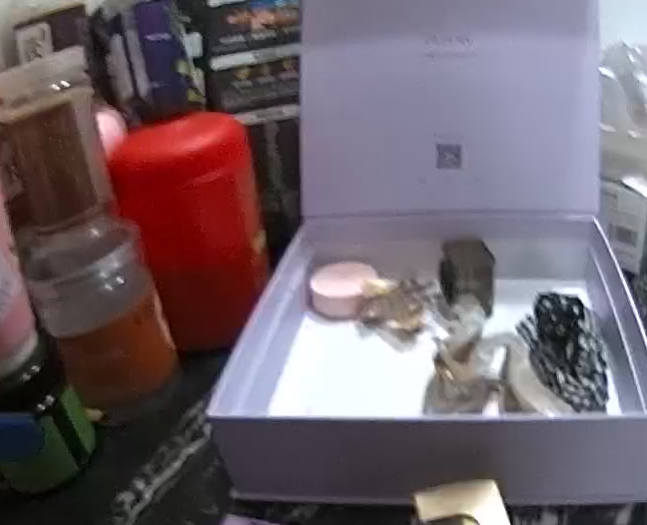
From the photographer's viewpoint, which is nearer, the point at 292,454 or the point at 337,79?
the point at 292,454

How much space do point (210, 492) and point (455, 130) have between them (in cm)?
29.6

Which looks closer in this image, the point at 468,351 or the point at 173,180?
the point at 468,351

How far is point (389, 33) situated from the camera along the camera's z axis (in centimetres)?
44.0

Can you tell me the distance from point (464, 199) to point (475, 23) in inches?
5.28

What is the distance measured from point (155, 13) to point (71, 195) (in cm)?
16.1

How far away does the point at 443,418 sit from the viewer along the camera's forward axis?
26.0cm

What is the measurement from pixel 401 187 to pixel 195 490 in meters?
0.257

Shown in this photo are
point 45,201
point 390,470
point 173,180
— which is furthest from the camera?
point 173,180

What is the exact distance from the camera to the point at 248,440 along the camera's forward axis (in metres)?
0.290

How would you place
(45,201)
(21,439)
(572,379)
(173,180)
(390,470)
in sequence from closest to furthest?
1. (21,439)
2. (390,470)
3. (572,379)
4. (45,201)
5. (173,180)

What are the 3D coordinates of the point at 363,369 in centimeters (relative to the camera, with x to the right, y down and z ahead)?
(2.6, 6.8, 39.0)

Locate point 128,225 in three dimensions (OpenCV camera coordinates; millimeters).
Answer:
(-126, -27, 383)

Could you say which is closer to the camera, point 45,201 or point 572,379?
point 572,379

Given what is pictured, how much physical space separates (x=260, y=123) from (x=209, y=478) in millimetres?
274

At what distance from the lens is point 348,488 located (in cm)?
29.1

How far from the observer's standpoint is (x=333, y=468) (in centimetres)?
28.7

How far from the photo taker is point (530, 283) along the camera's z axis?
449 mm

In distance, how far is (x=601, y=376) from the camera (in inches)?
12.25

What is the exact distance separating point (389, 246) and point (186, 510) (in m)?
0.247

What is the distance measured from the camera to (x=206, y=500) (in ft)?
1.033

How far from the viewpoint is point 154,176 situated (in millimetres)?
379

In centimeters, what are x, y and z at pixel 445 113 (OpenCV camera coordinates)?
(8.5, -11.1, 43.7)
